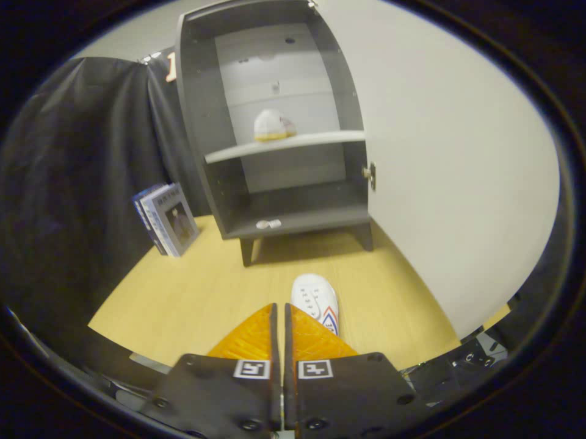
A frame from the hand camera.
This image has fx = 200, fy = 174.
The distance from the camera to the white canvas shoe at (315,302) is 0.330 meters.
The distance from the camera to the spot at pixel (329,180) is 0.712 meters.
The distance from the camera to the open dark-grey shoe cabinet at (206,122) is 0.382 meters.
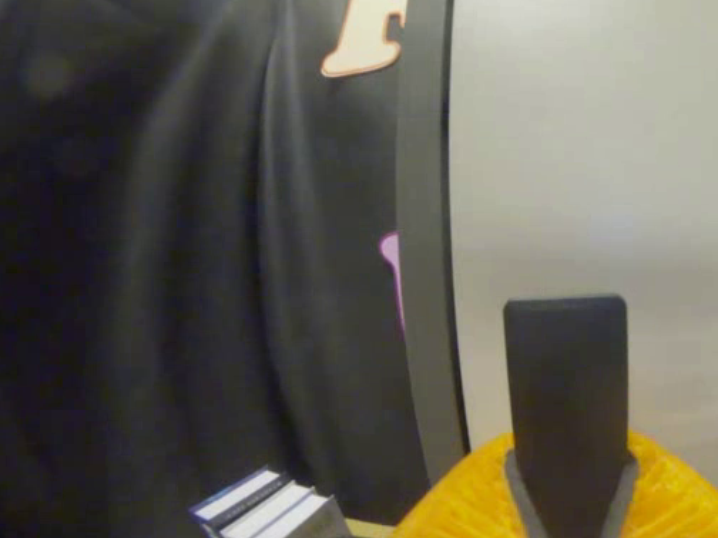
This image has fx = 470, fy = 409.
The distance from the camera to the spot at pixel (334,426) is 0.798 meters.
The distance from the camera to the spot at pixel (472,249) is 0.136 meters.
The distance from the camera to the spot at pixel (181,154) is 0.745 meters.
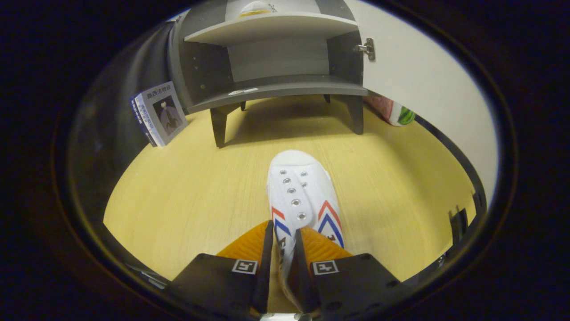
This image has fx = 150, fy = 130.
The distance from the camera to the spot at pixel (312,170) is 0.191 meters.
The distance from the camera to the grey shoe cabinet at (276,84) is 0.260 meters.
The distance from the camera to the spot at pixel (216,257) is 0.068 meters.
